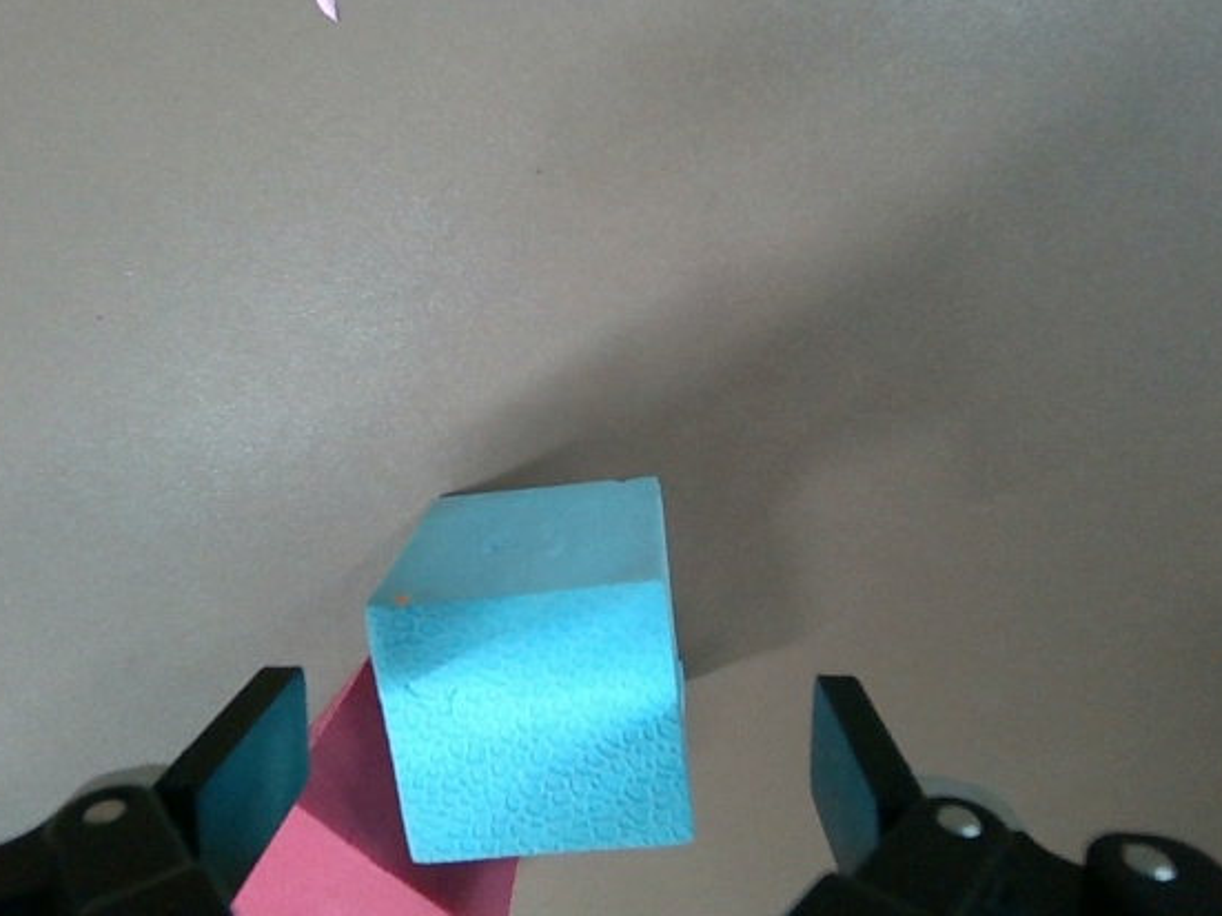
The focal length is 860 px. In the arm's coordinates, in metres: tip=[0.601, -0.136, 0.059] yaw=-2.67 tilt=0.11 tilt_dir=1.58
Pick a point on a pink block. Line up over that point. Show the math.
Pink block: pixel (338, 859)
Going straight down, the gripper lands at: (562, 707)
Offset right in the image ~ -0.050 m
Offset up in the image ~ -0.039 m
Image right, in the arm's axes = (cos(yaw), sin(yaw)) = (cos(-2.67), sin(-2.67)) = (-0.891, -0.454)
Image up, in the arm's axes = (-sin(yaw), cos(yaw)) = (0.454, -0.891)
Move = offset right * image right + offset up * image up = -0.050 * (-0.891, -0.454) + (-0.039) * (0.454, -0.891) = (0.027, 0.057) m
Goal = tip + move = (0.601, -0.136) + (0.027, 0.057) = (0.628, -0.079) m
Length of the move = sqrt(0.027**2 + 0.057**2) = 0.063 m
Lined up before the move (within 0.02 m)? 0.063 >= 0.02, so no
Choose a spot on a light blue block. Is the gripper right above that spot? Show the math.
Light blue block: pixel (522, 615)
Going straight down, the gripper lands at: (562, 707)
Offset right in the image ~ -0.008 m
Offset up in the image ~ 0.020 m
Image right, in the arm's axes = (cos(yaw), sin(yaw)) = (cos(-2.67), sin(-2.67)) = (-0.891, -0.454)
Image up, in the arm's axes = (-sin(yaw), cos(yaw)) = (0.454, -0.891)
Move = offset right * image right + offset up * image up = -0.008 * (-0.891, -0.454) + 0.020 * (0.454, -0.891) = (0.016, -0.014) m
Goal = tip + move = (0.601, -0.136) + (0.016, -0.014) = (0.617, -0.150) m
Length of the move = sqrt(0.016**2 + (-0.014)**2) = 0.021 m
Lined up (within 0.02 m)? 0.021 >= 0.02, so no
